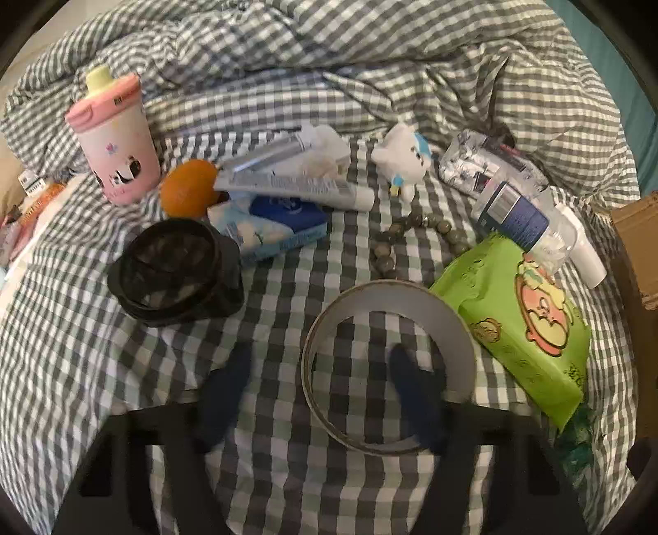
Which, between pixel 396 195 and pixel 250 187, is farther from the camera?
pixel 396 195

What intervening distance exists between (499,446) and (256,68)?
0.360 metres

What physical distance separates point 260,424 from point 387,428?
63mm

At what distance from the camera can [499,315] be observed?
10.9 centimetres

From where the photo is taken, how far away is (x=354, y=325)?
140mm

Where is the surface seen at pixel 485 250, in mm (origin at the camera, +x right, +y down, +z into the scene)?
(109, -21, 140)

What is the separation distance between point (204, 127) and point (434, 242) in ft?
0.917

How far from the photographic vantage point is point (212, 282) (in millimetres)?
105

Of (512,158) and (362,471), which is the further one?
(512,158)

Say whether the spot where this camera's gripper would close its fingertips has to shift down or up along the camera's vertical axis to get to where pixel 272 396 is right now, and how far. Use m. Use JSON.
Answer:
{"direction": "down", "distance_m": 0.023}

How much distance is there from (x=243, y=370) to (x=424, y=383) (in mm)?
69

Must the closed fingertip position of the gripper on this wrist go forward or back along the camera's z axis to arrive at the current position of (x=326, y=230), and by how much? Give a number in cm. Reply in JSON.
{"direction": "forward", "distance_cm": 4.5}

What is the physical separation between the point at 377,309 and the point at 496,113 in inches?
11.79

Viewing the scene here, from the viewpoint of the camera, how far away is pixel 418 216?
193mm

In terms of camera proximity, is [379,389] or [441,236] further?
[441,236]

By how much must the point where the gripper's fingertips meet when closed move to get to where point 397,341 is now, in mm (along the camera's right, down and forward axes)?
(44, -1, 4)

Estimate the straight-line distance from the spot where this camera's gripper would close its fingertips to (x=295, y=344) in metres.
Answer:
0.013

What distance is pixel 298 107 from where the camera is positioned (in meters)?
0.235

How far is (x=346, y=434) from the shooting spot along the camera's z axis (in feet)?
0.352

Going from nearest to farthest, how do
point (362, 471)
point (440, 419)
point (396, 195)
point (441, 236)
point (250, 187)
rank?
point (440, 419) → point (362, 471) → point (250, 187) → point (441, 236) → point (396, 195)

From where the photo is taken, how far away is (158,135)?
235 mm

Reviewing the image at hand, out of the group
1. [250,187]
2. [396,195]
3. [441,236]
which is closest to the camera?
[250,187]

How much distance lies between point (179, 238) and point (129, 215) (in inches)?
5.52

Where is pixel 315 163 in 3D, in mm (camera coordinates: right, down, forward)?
(-3, -92, 184)

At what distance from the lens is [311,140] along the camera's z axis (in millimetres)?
188

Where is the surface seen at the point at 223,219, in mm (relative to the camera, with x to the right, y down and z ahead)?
(-64, -41, 157)

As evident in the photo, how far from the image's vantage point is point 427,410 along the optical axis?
7.1 centimetres
